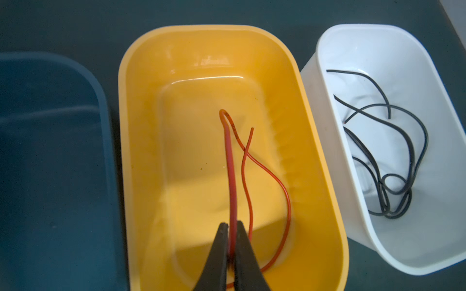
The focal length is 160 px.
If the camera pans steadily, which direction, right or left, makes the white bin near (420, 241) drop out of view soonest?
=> Left
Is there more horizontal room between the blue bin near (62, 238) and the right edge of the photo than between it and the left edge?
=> Yes
